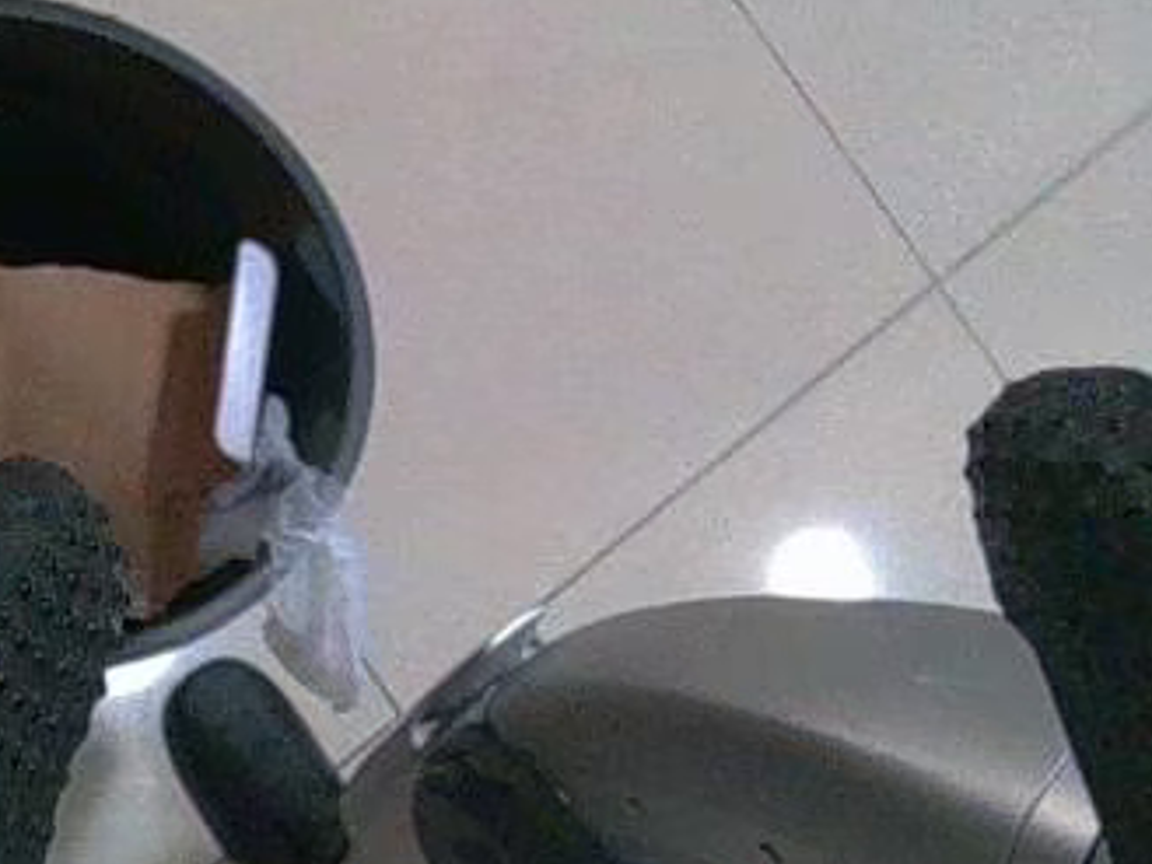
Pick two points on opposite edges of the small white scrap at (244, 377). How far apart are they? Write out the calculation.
True size ≈ 8.2 cm
Endpoints: (235, 459), (259, 243)
Apparent size = √((259 − 235)² + (459 − 243)²) = 217 px
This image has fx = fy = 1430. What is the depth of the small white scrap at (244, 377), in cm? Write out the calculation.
Depth = focal length × true size / apparent size = 1430 × 8.2 / 217 = 54.0 cm
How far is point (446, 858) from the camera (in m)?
0.409
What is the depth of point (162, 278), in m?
0.593
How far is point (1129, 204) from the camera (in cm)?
110.6
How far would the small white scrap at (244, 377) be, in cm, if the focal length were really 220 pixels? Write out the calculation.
Depth = focal length × true size / apparent size = 220 × 8.2 / 217 = 8.3 cm
